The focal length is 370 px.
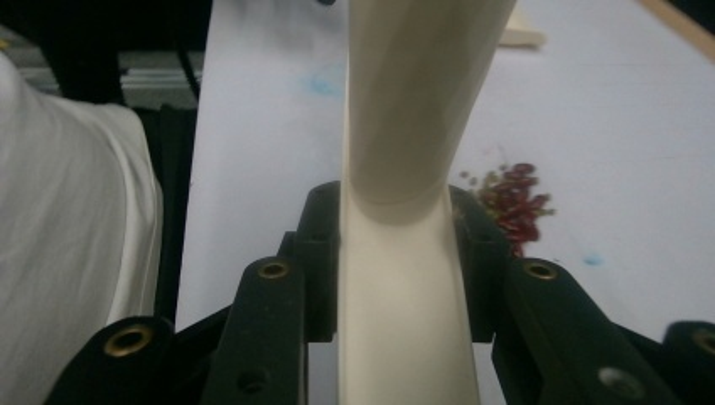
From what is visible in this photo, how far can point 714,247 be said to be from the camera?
0.23m

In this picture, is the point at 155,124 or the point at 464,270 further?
the point at 155,124

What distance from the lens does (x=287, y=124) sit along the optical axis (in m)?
0.25

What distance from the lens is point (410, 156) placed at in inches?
3.17

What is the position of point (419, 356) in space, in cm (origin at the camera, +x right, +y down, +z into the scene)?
(1.2, 3.0, 7.1)

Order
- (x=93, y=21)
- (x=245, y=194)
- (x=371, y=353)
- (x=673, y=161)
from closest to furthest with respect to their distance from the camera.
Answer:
(x=371, y=353) → (x=245, y=194) → (x=673, y=161) → (x=93, y=21)

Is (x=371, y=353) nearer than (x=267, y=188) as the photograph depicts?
Yes

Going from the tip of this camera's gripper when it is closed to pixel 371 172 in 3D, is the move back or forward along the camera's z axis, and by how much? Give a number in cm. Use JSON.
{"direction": "back", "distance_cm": 2.5}

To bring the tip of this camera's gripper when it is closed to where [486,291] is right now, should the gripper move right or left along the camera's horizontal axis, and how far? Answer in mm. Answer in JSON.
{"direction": "right", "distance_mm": 20}

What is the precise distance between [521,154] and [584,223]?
62 mm

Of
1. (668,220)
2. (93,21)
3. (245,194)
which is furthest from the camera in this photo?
(93,21)

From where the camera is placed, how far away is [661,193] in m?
0.25

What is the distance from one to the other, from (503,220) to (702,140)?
21.6cm

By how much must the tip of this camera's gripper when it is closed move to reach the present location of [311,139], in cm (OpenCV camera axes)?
(-3.9, -4.9, 13.4)

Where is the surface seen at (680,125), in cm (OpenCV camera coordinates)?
(27.0, -6.4, 30.4)

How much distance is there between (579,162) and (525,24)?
0.19 m

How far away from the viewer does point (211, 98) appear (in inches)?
10.25

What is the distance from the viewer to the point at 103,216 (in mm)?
212

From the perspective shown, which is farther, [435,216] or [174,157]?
[174,157]

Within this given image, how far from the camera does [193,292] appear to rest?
0.579 feet

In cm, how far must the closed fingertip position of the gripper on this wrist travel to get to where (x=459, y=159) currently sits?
15.5

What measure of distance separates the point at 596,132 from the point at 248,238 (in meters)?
0.27

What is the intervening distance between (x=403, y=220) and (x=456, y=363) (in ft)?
0.11

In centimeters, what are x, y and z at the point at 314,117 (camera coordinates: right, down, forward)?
(-3.0, -6.0, 26.0)

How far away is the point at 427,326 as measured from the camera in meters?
0.07

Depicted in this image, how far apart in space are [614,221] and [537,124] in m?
0.09

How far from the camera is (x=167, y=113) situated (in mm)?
331
